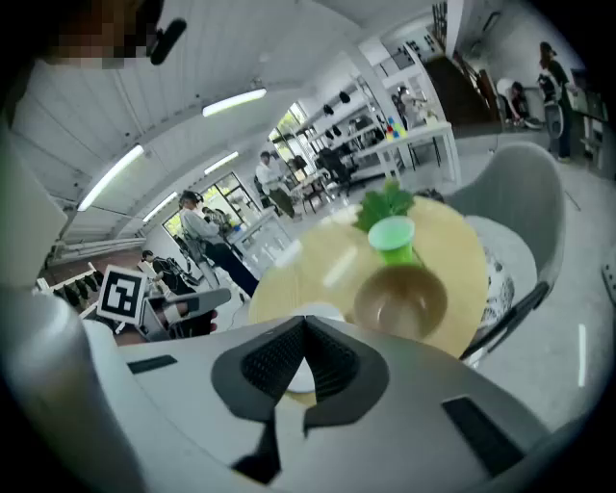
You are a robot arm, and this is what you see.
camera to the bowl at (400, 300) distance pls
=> ~19.0 cm.
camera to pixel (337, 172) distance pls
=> ~270.3 cm.
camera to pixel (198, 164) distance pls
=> ~310.1 cm.
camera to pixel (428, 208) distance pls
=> ~30.3 cm.
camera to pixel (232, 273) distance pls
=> ~156.6 cm.
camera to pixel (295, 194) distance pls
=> ~312.9 cm.
